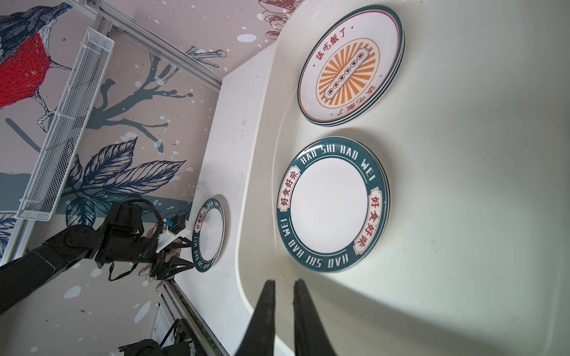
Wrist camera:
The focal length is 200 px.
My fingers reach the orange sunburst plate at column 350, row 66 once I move 4.4 inches to the right, 3.5 inches up and 11.6 inches forward.
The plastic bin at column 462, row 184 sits 8.5 inches from the gripper's fingertips.
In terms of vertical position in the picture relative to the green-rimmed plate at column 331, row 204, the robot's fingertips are further down.
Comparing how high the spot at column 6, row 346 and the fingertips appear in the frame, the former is lower.
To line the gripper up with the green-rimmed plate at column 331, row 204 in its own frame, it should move 2.9 inches to the right and 3.2 inches down.
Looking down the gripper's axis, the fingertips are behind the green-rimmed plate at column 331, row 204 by 7.2 inches.
